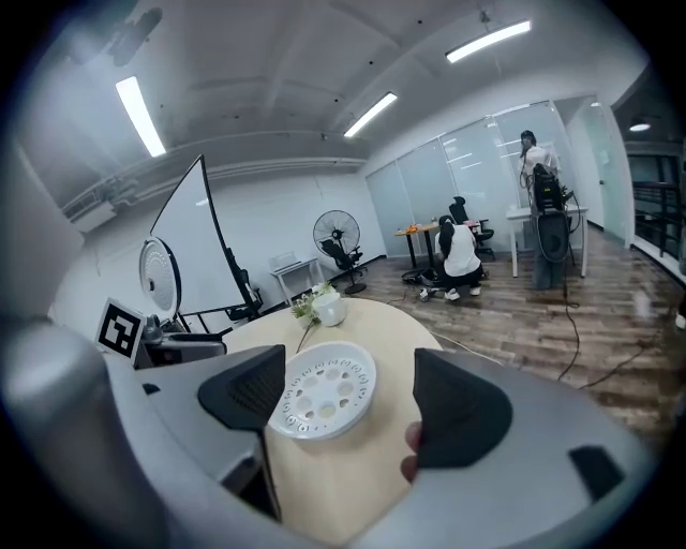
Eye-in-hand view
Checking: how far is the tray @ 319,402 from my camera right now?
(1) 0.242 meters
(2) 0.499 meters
1

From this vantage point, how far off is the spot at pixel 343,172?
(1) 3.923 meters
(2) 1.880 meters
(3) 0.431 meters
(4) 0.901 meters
1

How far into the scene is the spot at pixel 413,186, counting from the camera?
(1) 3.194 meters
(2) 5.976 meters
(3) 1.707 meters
1

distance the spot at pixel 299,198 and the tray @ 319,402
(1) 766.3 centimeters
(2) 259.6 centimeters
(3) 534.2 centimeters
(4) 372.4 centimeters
4

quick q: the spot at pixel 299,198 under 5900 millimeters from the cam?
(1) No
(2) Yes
2

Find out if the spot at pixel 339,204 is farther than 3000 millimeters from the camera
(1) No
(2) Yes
2

